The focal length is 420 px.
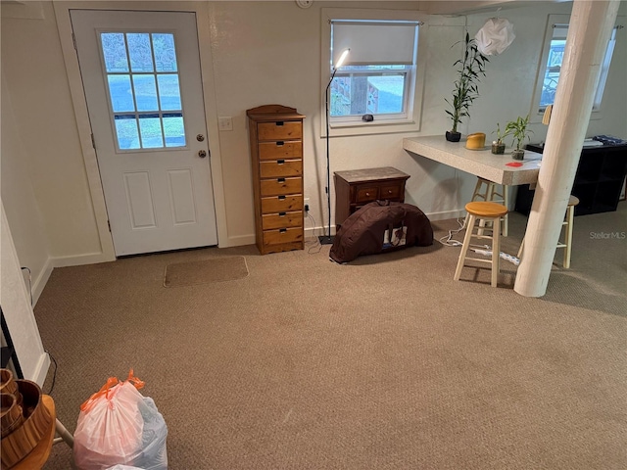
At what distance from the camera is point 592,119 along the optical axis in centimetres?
471

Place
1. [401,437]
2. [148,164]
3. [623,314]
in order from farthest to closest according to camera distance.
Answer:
[148,164] > [623,314] > [401,437]

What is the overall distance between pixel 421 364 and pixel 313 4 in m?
2.83

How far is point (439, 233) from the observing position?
4.11 metres

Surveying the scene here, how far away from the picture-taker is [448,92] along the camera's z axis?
13.1ft

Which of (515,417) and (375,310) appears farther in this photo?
(375,310)

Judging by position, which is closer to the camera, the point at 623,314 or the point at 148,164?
the point at 623,314

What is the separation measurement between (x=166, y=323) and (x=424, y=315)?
1.68 m

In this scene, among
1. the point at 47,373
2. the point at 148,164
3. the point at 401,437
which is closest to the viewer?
the point at 401,437

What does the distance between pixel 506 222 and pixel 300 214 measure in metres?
1.98

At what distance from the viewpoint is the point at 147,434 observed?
1574 millimetres

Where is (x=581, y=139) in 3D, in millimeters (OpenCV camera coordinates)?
(1624, -579, 2525)

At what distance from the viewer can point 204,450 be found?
1800 mm

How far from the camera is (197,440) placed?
1.85 m

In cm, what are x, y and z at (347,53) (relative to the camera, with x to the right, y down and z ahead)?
(27, -146, 336)

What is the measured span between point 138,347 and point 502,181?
2.56 m

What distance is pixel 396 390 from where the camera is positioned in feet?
6.96

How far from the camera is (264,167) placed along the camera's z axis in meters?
3.38

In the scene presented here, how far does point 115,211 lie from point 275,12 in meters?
2.07

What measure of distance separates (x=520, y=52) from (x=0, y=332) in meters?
4.61

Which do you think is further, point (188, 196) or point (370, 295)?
point (188, 196)

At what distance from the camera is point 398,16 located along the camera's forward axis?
11.7 ft

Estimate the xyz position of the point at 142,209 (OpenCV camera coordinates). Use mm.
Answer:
(-1446, -220, 3525)
